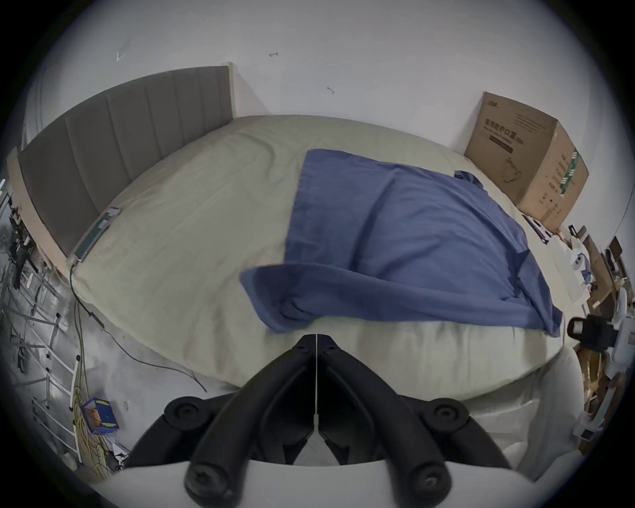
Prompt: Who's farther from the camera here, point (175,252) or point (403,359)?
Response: Depth comparison of point (175,252) and point (403,359): the farther is point (175,252).

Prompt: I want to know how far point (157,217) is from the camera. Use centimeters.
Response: Point (157,217) lies at roughly 26.6 cm from the camera.

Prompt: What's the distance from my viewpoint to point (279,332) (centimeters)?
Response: Along the camera's viewing axis, point (279,332) is 17.0 cm out.

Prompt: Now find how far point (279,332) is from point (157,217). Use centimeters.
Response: In the real scene, point (157,217) and point (279,332) are separated by 31.9 cm, point to point.

